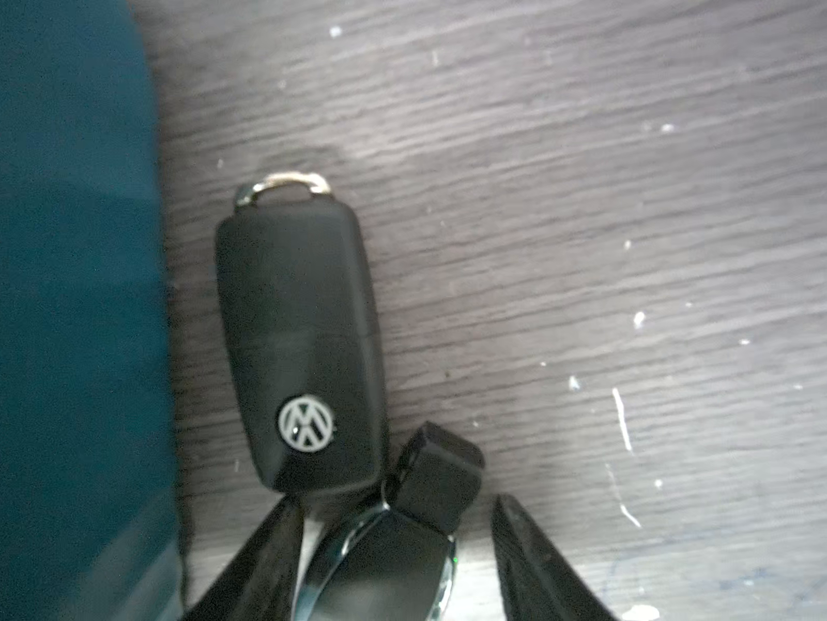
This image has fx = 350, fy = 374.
Which direction, left or right, aligns the end effector with the black VW key at pixel <303, 350>?
left
How far is the black VW key at pixel <303, 350> from the tool's pointing line, up or down, in the wrist camera image? Report lengths in centimetres. Count up as positive.
4.7
What is the lateral distance, with direction, from the gripper tips to the chrome-rimmed car key at pixel <383, 570>? Report lengths in centimetres. Use signs: + is right.
-0.7
